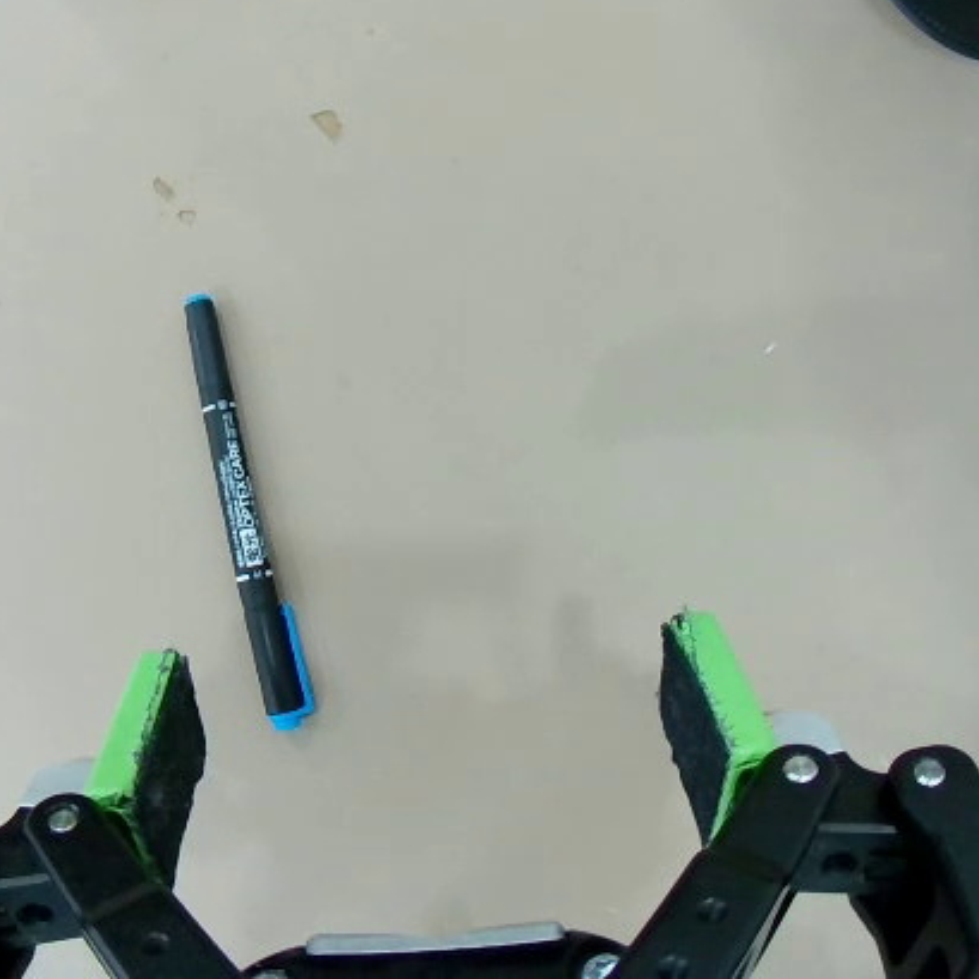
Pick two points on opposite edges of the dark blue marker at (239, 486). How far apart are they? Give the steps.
Real size ≈ 13.2 cm
Endpoints: (196, 295), (295, 727)
Size in pixels = sqrt((295 - 196)^2 + (727 - 295)^2) = 443 px
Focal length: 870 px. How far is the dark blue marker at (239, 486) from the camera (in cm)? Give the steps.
Depth = focal length * real size / size in pixels = 870 * 13.2 / 443 = 25.9 cm
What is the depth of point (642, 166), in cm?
24.8
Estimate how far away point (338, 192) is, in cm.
26.3
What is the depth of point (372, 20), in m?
0.267
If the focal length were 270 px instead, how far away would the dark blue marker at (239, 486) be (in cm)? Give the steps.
Depth = focal length * real size / size in pixels = 270 * 13.2 / 443 = 8.0 cm
